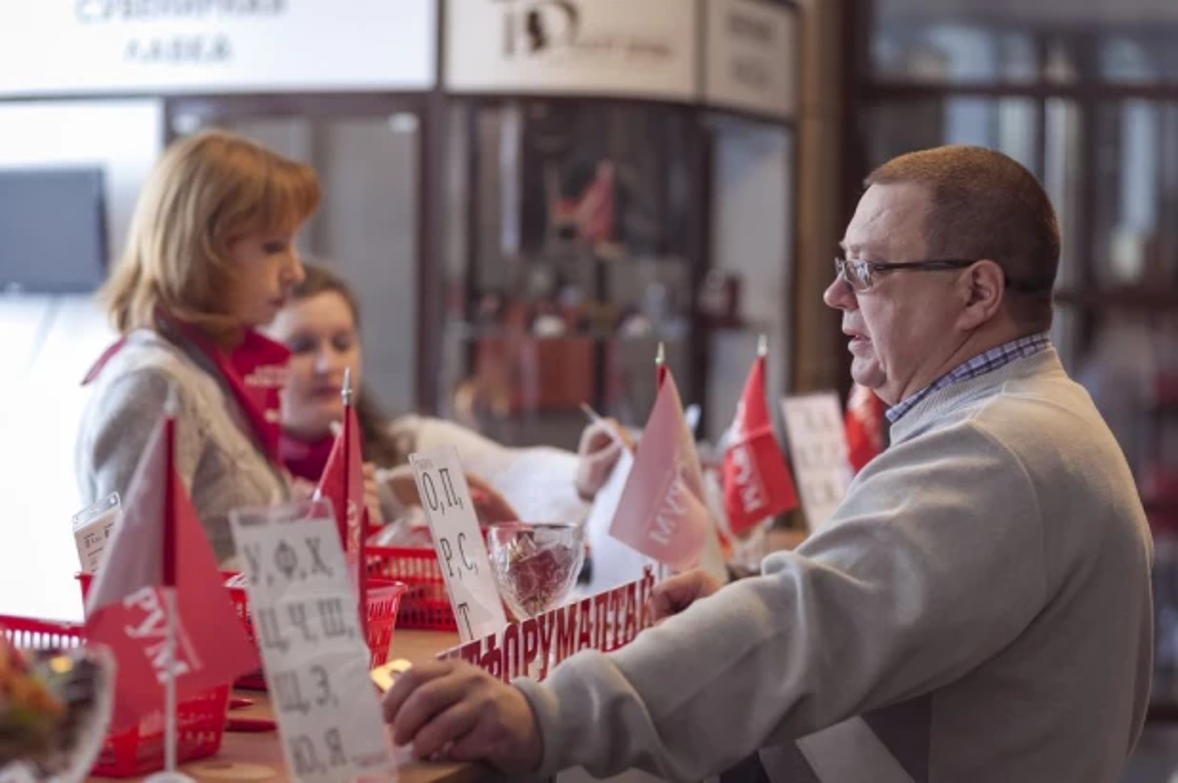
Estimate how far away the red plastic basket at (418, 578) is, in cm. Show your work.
Edge pixels: (366, 546), (454, 630)
Physical size ~ 16.4 cm
Size in the image = sqrt((454 - 366)**2 + (630 - 546)**2) = 122 px
Focal length ~ 1800 px
Distance = focal length * physical size / size in the image = 1800 * 16.4 / 122 = 242.0 cm
